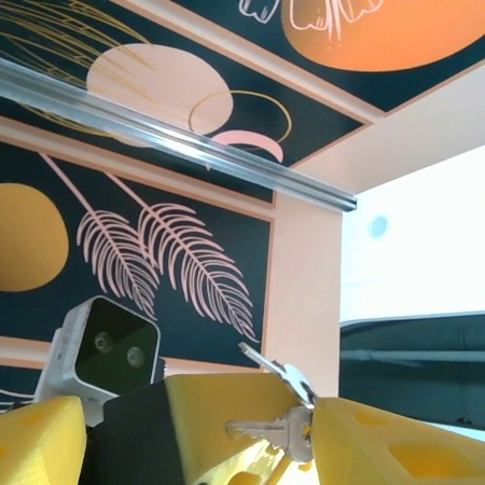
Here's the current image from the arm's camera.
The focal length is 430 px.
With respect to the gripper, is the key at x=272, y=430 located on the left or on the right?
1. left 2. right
2.
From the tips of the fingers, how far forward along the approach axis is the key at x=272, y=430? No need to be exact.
1 centimetre
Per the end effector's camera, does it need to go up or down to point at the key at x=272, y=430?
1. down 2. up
1.
